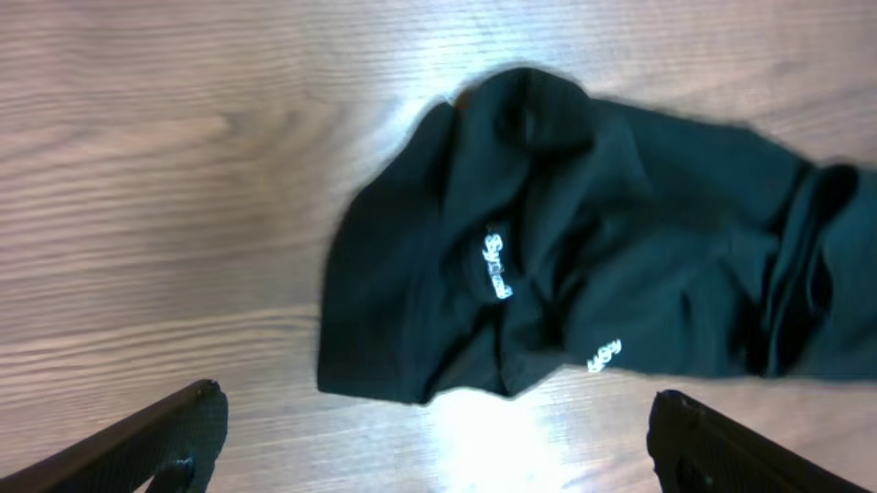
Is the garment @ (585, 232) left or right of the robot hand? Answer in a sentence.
Horizontally, the garment is offset from the gripper to the right.
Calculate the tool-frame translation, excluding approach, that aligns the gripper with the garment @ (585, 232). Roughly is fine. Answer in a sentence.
The sideways and vertical offset from the gripper's axis to the garment @ (585, 232) is 0.09 metres right and 0.03 metres down.
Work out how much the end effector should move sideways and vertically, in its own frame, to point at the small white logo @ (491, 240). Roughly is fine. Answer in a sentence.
The sideways and vertical offset from the gripper's axis to the small white logo @ (491, 240) is 0.03 metres right and 0.04 metres down.
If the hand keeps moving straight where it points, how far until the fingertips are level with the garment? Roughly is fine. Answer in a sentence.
The approach depth from the fingertips to the garment is about 0.17 metres.
